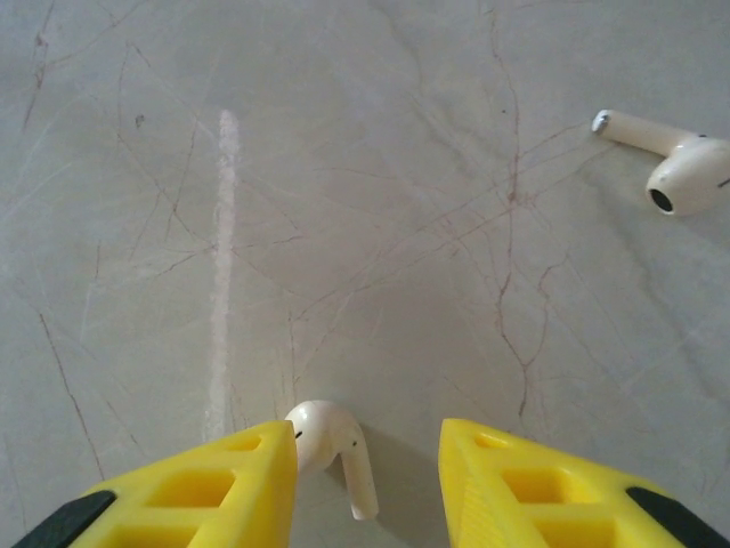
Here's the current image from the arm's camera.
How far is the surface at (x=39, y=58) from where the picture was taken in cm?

Approximately 12.1 cm.

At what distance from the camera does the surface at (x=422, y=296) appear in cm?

Approximately 10.9 cm.

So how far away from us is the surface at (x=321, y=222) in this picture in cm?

Approximately 11.2 cm.

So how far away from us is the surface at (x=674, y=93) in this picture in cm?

Approximately 10.4 cm.

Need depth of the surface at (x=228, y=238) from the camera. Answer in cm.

Approximately 11.4 cm.

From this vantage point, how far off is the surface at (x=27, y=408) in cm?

Approximately 11.8 cm.

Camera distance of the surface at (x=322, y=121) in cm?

Approximately 11.3 cm.

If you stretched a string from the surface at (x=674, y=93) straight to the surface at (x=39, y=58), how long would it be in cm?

Approximately 16.3 cm.

